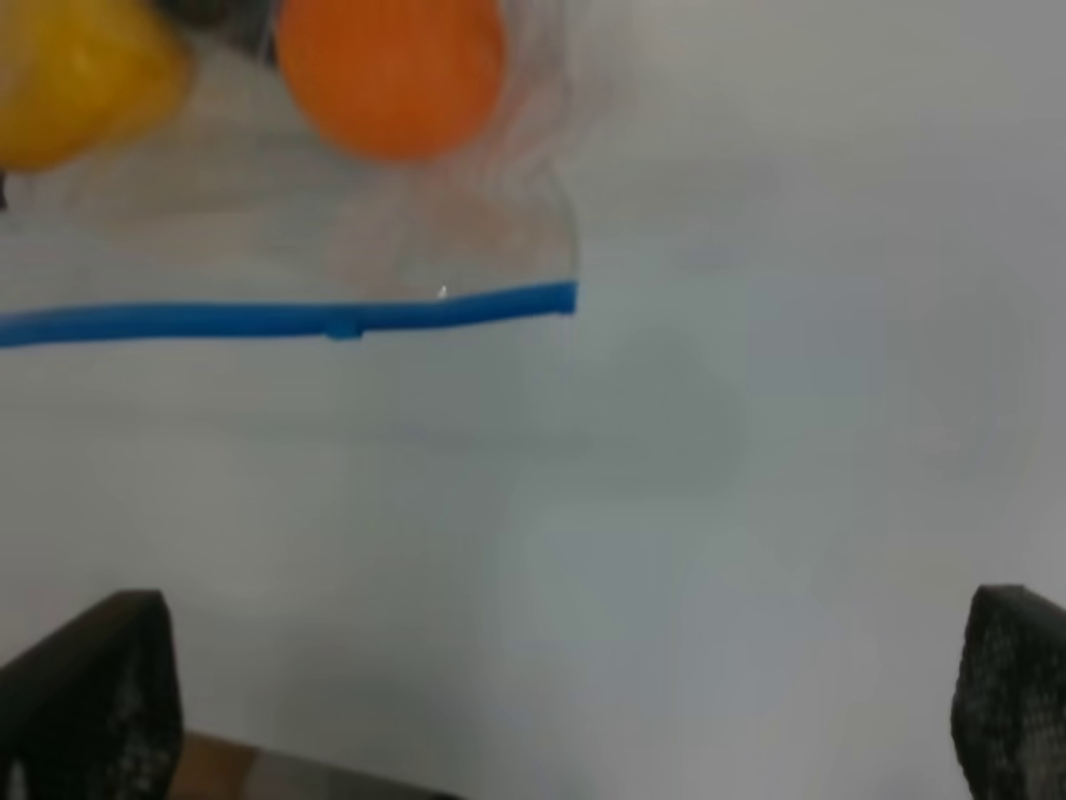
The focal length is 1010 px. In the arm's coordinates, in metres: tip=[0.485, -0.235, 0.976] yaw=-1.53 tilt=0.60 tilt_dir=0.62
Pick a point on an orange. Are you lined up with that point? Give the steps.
Orange: at (393, 65)
Spot straight below the gripper: (776, 550)
Error right in the image: about -0.113 m
Error up in the image: about 0.161 m
Image right, in the arm's axes = (cos(yaw), sin(yaw)) = (cos(-1.53), sin(-1.53)) = (0.041, -0.999)
Image up, in the arm's axes = (-sin(yaw), cos(yaw)) = (0.999, 0.041)
Move = error right * image right + error up * image up = -0.113 * (0.041, -0.999) + 0.161 * (0.999, 0.041) = (0.156, 0.119) m
Goal = tip + move = (0.485, -0.235) + (0.156, 0.119) = (0.641, -0.116) m
Distance to move = sqrt(0.156^2 + 0.119^2) = 0.196 m
Lined up (within 0.02 m)? 0.196 >= 0.02, so no
